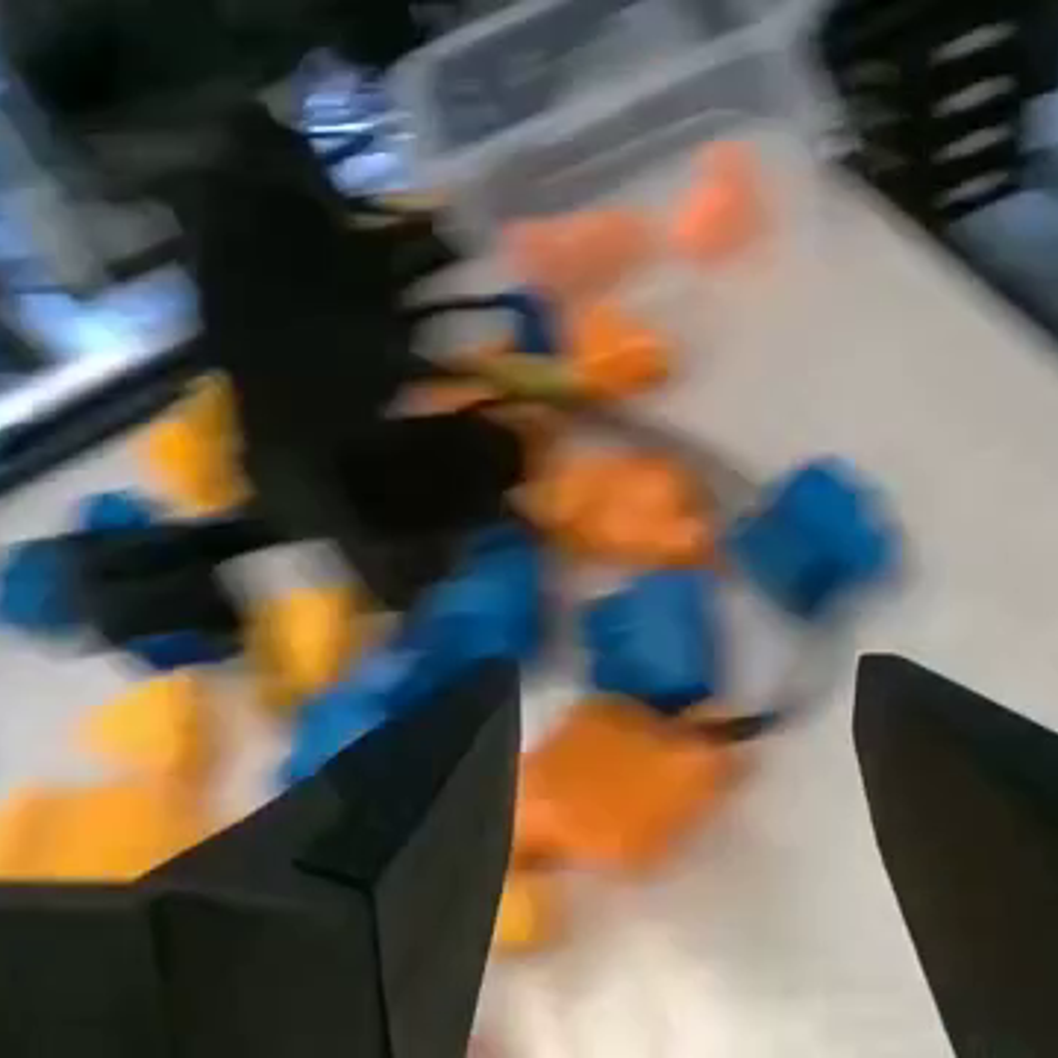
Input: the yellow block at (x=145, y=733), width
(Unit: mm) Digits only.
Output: 73
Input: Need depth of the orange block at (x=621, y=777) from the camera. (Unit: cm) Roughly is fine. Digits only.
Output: 39
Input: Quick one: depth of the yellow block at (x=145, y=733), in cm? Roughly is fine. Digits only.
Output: 51
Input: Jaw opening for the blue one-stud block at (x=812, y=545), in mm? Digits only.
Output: 66
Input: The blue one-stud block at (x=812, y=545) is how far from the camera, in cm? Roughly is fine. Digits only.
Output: 43
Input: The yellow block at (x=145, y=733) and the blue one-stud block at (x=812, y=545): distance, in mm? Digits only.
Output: 360
